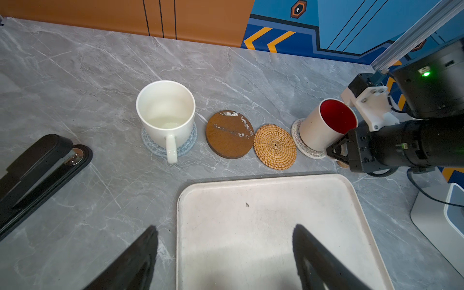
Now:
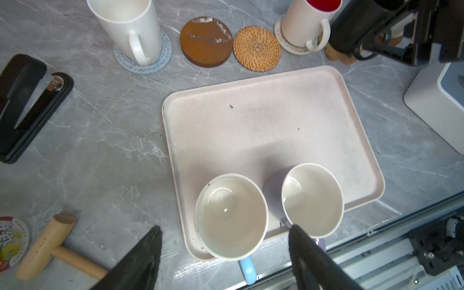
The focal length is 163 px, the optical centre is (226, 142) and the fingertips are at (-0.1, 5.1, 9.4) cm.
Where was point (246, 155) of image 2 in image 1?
[259, 267]
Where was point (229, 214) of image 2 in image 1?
out of view
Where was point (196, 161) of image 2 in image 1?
[204, 269]
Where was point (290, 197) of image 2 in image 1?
out of view
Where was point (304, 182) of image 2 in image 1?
out of view
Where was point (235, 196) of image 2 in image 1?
out of view
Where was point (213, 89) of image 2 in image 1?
[231, 184]
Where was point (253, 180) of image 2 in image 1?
out of view
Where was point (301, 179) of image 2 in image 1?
out of view
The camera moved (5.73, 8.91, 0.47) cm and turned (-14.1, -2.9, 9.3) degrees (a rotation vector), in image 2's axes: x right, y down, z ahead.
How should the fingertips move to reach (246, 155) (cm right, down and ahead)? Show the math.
In image 1: (259, 267)
Lens distortion: small, but non-square pixels can throw off triangulation
Depth by eye: about 30.1 cm
Right of the camera = (x - centre x) * depth / focal length = (246 - 226) * 30.1 / 163 = 3.7 cm
Down from the camera = (y - centre y) * depth / focal length = (155 - 142) * 30.1 / 163 = 2.4 cm
Offset = (right, down, depth) - fingertips = (3.7, 2.4, 30.1) - (-0.1, 5.1, 9.4) = (3.8, -2.7, 20.7) cm
Would the fingertips close on that exact spot? no
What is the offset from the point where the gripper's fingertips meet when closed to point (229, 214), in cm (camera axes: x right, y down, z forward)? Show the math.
In image 1: out of view, so can't triangulate
Depth by eye: about 27.0 cm
Right of the camera: about 0.5 cm
Down from the camera: about 11.3 cm
Offset = (right, down, depth) - fingertips = (0.5, 11.3, 27.0) - (-0.1, 5.1, 9.4) = (0.6, 6.2, 17.6) cm
Would the fingertips close on that exact spot? no
